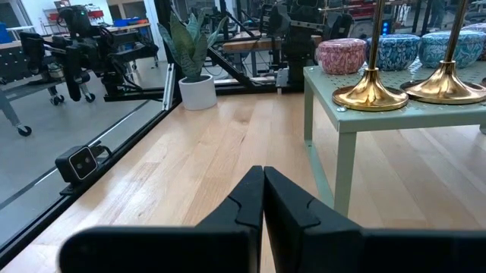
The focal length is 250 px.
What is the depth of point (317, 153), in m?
0.416
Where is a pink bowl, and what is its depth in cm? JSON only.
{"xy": [342, 51], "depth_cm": 31.6}
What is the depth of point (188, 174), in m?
0.400
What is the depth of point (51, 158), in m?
2.258
